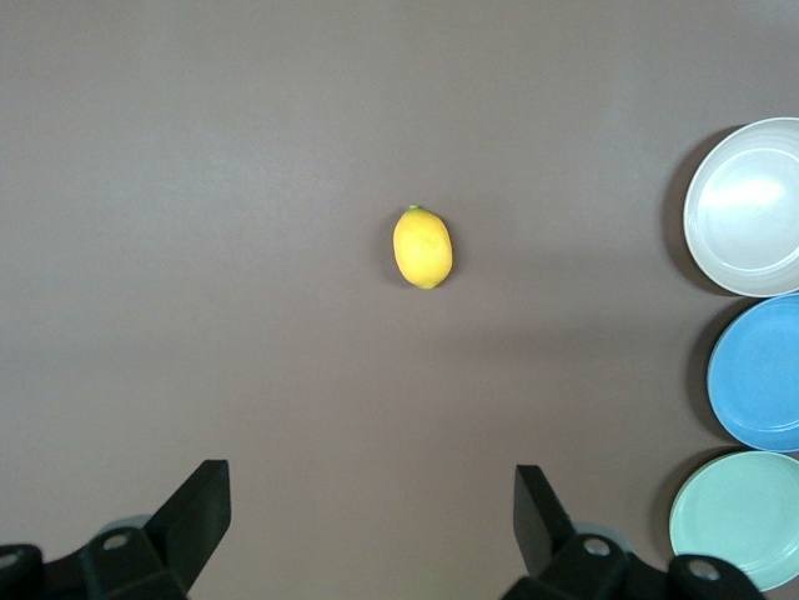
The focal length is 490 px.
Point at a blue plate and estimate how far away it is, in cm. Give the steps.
Position in the image: (753, 374)
Endpoints: (753, 306), (753, 446)
Size in pixels = 446 - 306 = 140 px
Actual size ≈ 17.4 cm
Depth = focal length * actual size / size in pixels = 490 * 17.4 / 140 = 60.9 cm
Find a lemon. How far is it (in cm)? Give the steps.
Position in the image: (422, 246)
Endpoints: (422, 209), (422, 288)
Size in pixels = 288 - 209 = 79 px
Actual size ≈ 8.5 cm
Depth = focal length * actual size / size in pixels = 490 * 8.5 / 79 = 52.7 cm
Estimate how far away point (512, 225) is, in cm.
56.5
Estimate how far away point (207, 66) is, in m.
0.54
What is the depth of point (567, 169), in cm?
55.4
